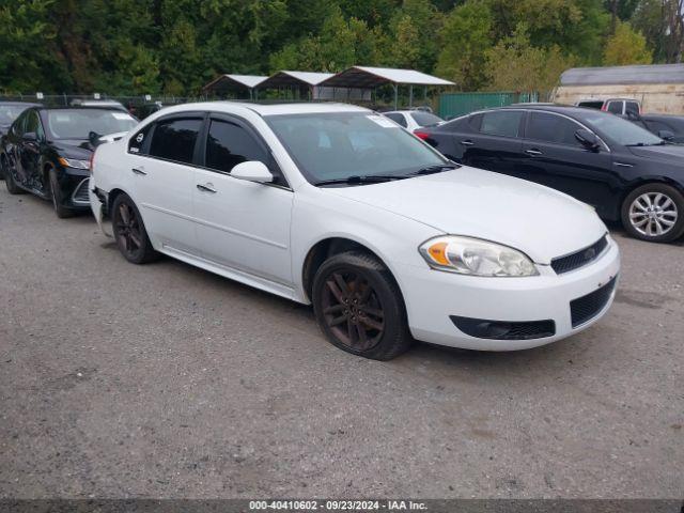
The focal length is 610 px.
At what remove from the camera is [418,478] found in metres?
2.72

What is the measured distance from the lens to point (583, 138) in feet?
24.0

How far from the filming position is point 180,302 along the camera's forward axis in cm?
498

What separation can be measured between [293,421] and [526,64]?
3386cm

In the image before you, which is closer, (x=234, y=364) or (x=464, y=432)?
(x=464, y=432)

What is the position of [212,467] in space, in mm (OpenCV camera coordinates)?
(-602, 979, 2807)

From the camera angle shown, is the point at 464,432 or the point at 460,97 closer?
the point at 464,432

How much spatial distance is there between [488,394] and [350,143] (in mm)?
2163

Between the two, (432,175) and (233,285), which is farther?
(233,285)

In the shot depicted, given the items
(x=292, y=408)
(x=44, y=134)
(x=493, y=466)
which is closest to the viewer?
(x=493, y=466)

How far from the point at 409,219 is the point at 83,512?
222 centimetres

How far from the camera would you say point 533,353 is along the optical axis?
3.97 meters

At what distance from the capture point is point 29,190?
30.5 ft

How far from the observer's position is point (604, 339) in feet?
13.8

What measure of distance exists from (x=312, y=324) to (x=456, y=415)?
1.55m

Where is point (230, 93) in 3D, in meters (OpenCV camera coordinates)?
(-7.24, -10.57, 39.25)

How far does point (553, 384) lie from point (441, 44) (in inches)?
2037

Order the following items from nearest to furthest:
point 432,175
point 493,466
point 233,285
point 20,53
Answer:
1. point 493,466
2. point 432,175
3. point 233,285
4. point 20,53

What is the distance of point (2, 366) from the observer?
3.86 metres

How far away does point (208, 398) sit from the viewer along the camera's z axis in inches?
135

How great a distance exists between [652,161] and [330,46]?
41429 millimetres

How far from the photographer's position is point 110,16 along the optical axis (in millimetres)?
39281

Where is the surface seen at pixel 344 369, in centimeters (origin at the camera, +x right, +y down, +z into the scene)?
(2, 70, 376)
